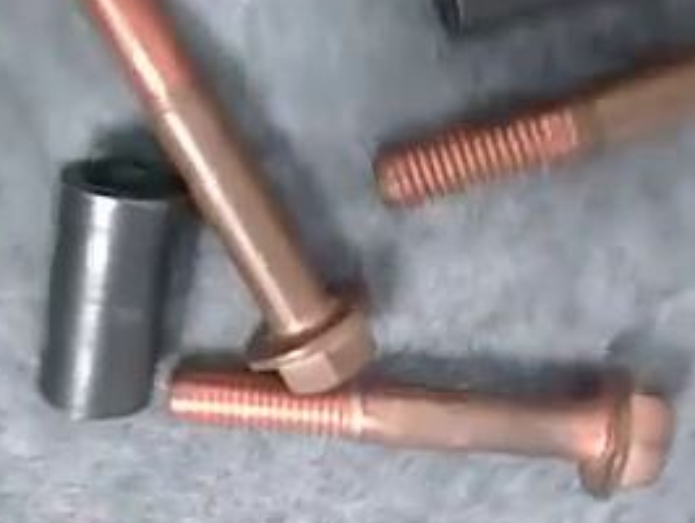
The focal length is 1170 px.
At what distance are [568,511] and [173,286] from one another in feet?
0.253

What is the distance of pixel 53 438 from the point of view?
183 mm

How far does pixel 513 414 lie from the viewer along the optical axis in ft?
0.593

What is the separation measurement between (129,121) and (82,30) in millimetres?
14

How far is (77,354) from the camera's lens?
162 millimetres

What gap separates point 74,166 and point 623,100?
0.074 m

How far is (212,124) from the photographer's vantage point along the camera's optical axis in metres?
0.160

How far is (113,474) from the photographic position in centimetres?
18.7

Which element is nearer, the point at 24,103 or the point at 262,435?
the point at 24,103

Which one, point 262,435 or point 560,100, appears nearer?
point 560,100

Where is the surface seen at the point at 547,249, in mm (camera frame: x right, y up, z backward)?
(29, 1, -181)

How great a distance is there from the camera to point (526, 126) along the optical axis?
0.544 feet

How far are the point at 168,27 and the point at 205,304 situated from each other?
0.043 meters

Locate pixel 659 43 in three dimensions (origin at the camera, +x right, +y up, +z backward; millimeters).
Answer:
(42, 29, -172)

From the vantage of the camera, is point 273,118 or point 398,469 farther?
point 398,469

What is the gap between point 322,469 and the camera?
19.1 centimetres

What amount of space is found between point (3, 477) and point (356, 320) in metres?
0.065

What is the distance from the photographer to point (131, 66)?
157mm

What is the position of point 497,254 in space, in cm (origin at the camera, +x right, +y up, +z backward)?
(2.2, 0.1, -18.1)

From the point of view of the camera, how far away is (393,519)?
0.196 m

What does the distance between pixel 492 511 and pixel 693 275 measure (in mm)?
49
